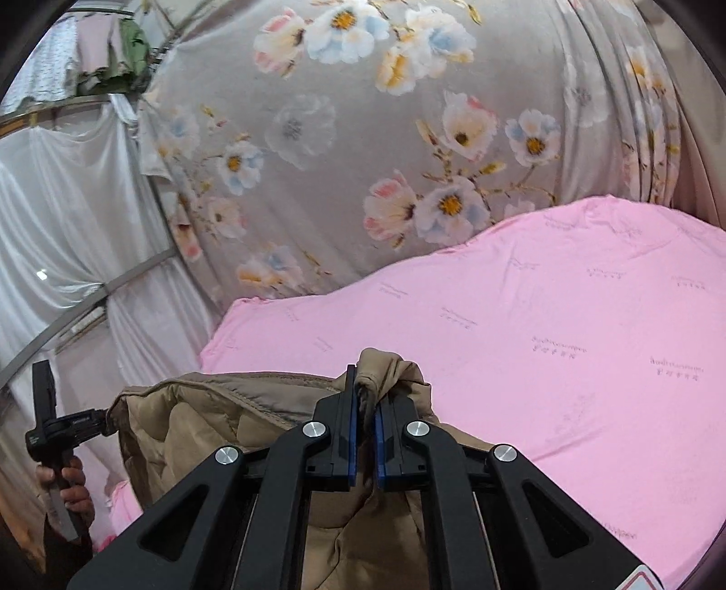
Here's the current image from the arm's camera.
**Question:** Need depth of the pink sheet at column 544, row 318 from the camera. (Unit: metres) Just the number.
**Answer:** 0.431

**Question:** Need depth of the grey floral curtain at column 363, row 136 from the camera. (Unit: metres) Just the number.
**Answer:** 0.644

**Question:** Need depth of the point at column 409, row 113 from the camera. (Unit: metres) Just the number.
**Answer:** 0.586

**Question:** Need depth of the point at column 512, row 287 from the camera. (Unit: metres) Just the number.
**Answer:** 0.551

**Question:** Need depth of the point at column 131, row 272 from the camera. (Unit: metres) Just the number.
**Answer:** 0.668

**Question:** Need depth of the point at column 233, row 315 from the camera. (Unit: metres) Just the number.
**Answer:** 0.986

